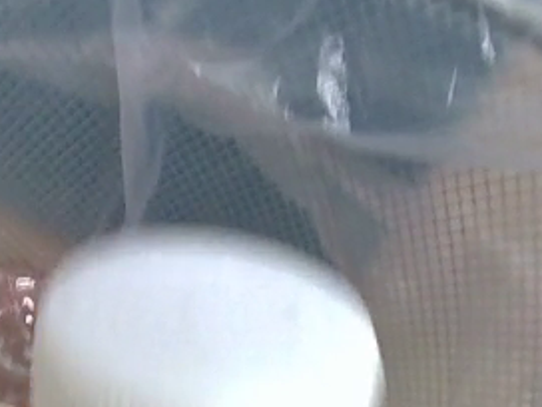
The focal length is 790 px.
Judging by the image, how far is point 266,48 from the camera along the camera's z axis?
0.579 ft

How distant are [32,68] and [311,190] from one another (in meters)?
0.07

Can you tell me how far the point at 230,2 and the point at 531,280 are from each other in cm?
9.2

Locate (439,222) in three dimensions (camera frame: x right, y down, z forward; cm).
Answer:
(3.9, 0.5, 19.2)

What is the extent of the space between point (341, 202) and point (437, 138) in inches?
1.25

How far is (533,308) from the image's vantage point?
0.620 feet

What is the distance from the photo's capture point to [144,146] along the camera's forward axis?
0.20 meters

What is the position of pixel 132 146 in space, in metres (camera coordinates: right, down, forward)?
(-0.036, -0.014, 0.198)

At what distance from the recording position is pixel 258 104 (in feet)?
0.61

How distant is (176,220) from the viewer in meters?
0.22

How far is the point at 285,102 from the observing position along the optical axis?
184mm

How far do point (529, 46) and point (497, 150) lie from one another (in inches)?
0.96

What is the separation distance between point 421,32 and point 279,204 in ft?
0.20

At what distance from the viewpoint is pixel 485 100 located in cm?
16.8

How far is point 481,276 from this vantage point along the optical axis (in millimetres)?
195

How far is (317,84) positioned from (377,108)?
0.01 metres

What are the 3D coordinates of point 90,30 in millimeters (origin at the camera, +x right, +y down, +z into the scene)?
(-41, -39, 174)

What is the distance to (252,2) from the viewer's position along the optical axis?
0.17m
